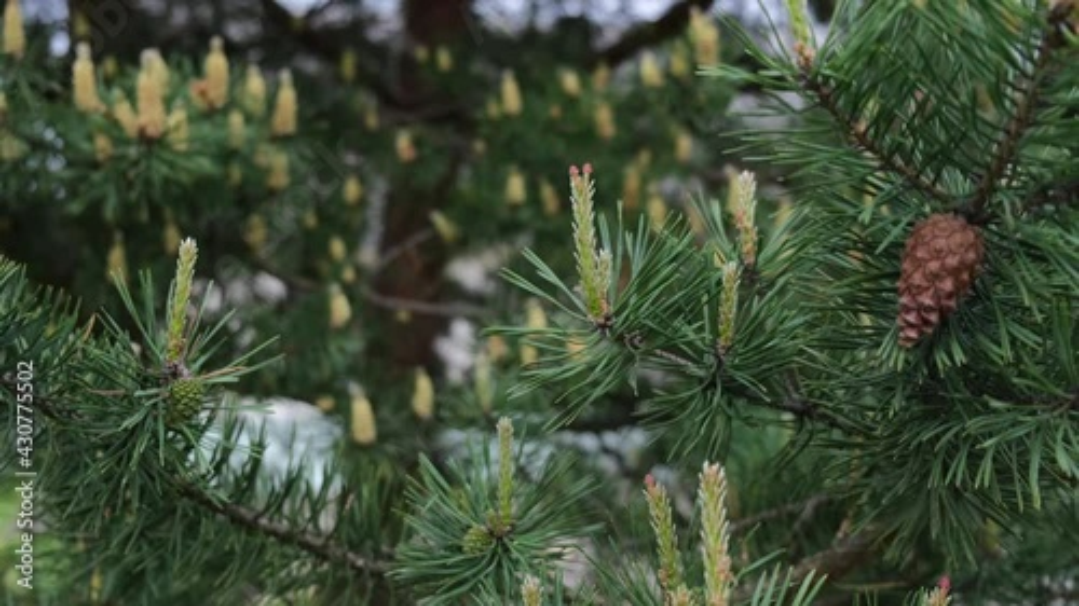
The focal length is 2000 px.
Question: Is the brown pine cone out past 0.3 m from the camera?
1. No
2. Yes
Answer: 2

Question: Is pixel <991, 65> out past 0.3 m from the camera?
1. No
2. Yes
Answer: 2

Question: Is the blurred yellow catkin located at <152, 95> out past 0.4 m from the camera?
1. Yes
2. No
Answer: 1

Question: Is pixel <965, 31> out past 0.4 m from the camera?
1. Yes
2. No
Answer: 1

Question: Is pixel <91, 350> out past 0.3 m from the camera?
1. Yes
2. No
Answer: 1

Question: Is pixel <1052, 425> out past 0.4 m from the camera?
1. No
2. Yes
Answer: 2

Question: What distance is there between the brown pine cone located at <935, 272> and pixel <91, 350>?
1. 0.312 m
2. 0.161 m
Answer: 1

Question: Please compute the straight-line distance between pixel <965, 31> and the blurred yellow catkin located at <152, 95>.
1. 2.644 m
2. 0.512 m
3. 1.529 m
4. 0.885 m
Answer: 2

